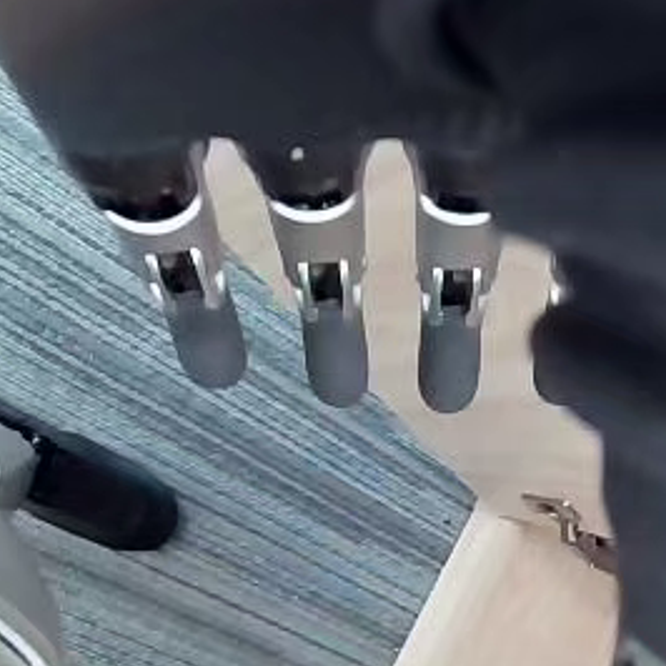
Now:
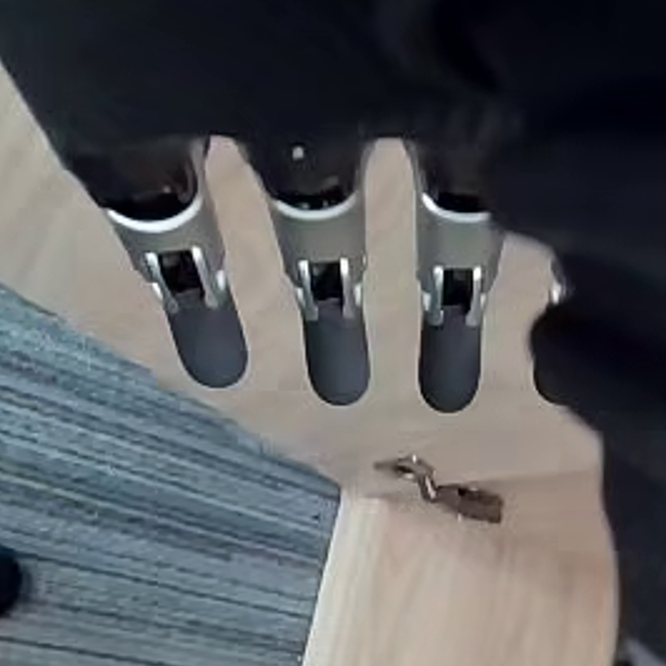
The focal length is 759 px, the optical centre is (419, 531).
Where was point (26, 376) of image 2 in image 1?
hidden
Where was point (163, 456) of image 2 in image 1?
[326, 435]
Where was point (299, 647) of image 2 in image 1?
[400, 639]
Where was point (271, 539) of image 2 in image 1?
[401, 533]
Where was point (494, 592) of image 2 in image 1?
[596, 637]
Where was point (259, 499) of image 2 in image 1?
[399, 494]
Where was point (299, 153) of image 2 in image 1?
on the gripper
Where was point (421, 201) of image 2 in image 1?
on the gripper
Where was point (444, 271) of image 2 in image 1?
on the gripper
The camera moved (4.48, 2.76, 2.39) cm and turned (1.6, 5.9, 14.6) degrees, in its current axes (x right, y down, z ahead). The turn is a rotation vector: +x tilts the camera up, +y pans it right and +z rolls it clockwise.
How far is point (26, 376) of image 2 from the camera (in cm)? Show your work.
In image 1: hidden, so can't triangulate
Depth ≈ 55.7 cm
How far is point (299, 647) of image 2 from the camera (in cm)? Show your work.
In image 1: (400, 639)
Lens distortion: small
Without the rotation = (400, 639) rotated by (-1.6, -5.9, -14.6) degrees = (353, 673)
Parallax in x = 353 - 299 = 54 px
Pixels from centre = 353 - 419 = -66 px
Depth = (focal length * move right - pixels from centre * move ahead) / parallax = (759 * 4.48 - (-66) * 2.39) / 54 = (3400.32 - (-157.74)) / 54 = 3558.06 / 54 = 65.9 cm
